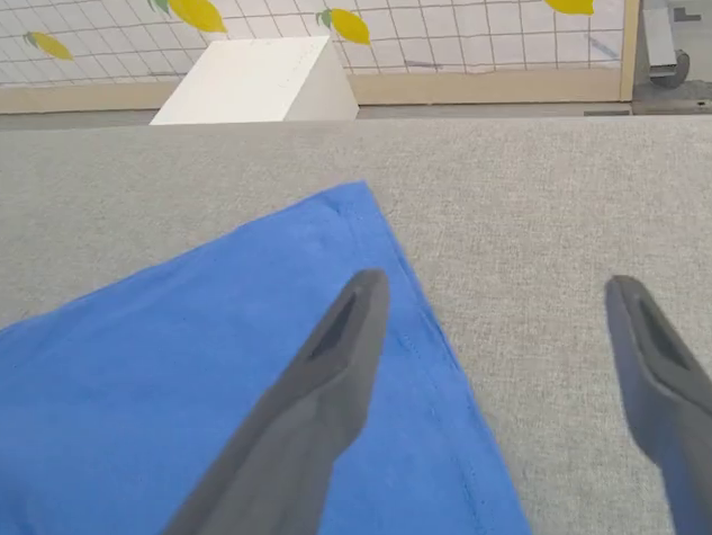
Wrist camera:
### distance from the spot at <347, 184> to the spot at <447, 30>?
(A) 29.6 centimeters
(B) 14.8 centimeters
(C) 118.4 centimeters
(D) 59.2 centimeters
(D) 59.2 centimeters

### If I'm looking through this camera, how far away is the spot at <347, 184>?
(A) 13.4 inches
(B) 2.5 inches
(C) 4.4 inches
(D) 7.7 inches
(A) 13.4 inches

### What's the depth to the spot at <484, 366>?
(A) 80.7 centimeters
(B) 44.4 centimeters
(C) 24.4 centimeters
(C) 24.4 centimeters

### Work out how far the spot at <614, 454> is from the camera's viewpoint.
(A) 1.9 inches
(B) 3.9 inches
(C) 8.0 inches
(C) 8.0 inches

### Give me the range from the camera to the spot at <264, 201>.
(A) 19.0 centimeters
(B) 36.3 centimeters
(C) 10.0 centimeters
(B) 36.3 centimeters

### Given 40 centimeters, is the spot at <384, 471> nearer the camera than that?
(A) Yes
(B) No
(A) Yes

